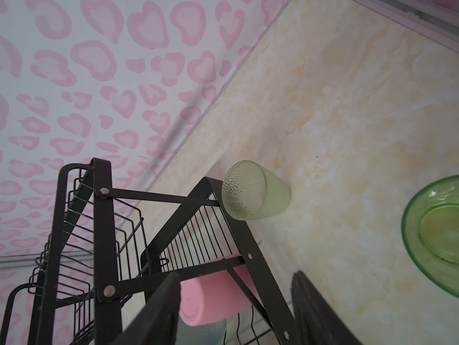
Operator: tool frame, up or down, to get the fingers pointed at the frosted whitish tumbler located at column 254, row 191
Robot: down
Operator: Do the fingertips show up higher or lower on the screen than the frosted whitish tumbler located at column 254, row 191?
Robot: lower
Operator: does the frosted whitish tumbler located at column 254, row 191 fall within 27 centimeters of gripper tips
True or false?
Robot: true
